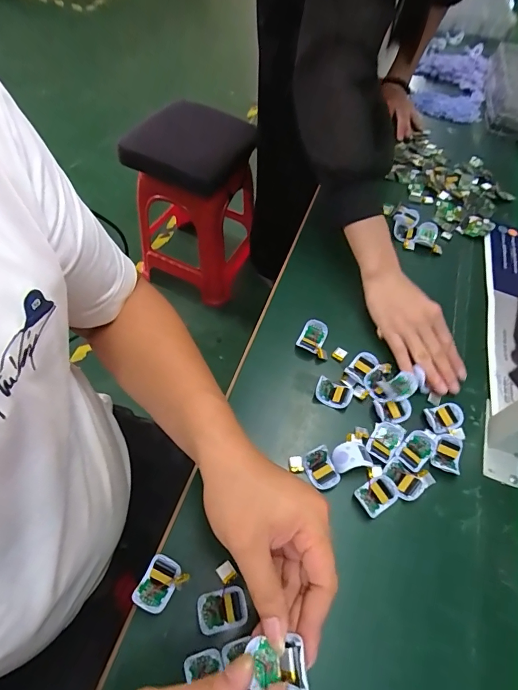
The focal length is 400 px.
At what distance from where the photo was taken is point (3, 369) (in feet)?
0.753

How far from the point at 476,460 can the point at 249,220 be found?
4.178ft

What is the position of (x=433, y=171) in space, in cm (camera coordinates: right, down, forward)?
(32.2, -32.0, 73.4)

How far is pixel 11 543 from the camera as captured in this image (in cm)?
29.3

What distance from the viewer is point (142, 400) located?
1.255 ft

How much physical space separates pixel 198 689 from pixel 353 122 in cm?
56.4

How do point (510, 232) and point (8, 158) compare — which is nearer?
point (8, 158)

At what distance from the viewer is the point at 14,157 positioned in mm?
235

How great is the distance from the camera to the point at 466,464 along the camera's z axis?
0.442m

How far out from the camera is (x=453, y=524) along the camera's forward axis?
41.1 centimetres

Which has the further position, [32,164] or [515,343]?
[515,343]

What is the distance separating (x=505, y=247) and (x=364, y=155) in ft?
1.018

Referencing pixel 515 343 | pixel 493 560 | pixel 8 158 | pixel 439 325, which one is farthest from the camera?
pixel 515 343

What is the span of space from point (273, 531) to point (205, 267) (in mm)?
1186

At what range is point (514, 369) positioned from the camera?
51.4 centimetres

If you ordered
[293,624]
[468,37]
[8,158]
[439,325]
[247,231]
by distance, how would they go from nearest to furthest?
[8,158]
[293,624]
[439,325]
[468,37]
[247,231]

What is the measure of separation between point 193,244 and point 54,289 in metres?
1.499

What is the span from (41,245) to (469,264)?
58.4 cm

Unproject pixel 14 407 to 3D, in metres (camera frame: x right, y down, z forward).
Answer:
(-0.149, 0.038, 0.243)

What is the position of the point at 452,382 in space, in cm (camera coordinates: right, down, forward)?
(23.4, 4.5, 48.2)

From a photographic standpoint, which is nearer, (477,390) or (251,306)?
(477,390)

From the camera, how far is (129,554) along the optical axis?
494 mm

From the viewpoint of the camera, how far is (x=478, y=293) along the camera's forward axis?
0.583 m
